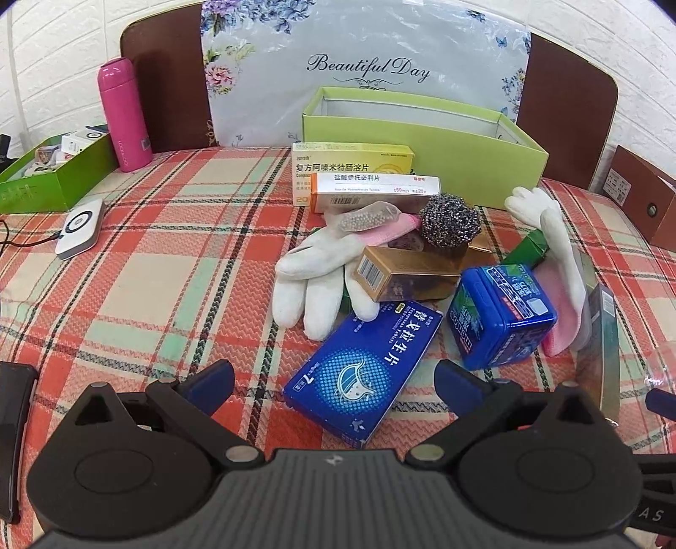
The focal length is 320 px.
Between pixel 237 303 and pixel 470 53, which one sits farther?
pixel 470 53

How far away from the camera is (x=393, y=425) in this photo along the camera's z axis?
0.175 metres

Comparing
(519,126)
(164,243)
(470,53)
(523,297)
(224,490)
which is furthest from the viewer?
(519,126)

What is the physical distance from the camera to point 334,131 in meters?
0.294

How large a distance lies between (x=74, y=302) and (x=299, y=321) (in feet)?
0.734

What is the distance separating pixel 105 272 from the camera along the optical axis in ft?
0.831

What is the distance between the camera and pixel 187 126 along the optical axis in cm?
43.8

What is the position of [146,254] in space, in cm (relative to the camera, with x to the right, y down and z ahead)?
(-18.7, -3.2, 27.3)

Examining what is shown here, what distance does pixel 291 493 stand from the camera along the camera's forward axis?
4.8cm

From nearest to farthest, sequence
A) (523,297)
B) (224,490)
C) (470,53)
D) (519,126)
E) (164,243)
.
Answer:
(224,490)
(523,297)
(164,243)
(470,53)
(519,126)

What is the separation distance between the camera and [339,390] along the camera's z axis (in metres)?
0.173

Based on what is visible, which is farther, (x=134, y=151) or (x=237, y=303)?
(x=134, y=151)

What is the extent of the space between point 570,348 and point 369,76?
0.419m

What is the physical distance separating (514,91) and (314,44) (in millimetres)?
308

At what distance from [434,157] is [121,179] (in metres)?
0.450

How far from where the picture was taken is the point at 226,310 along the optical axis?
233 millimetres

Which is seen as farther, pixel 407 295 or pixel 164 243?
pixel 164 243

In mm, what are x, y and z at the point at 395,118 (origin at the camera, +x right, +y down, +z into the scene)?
(92, -249, 413)

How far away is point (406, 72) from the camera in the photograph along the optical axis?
365mm

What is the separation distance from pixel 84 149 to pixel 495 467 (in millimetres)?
568

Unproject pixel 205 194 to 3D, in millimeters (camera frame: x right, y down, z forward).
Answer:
(-155, -110, 345)

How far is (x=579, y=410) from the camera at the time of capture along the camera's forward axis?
0.067 m

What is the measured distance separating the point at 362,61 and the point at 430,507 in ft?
1.563
